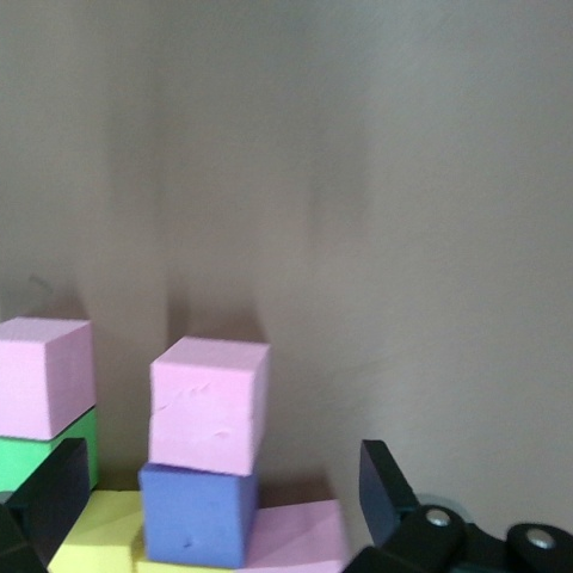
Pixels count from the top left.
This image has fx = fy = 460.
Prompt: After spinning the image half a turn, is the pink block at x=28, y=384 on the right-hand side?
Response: yes

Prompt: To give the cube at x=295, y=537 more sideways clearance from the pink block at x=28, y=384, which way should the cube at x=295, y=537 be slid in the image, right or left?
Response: right

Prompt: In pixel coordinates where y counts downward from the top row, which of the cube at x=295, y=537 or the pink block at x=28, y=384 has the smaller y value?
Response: the pink block

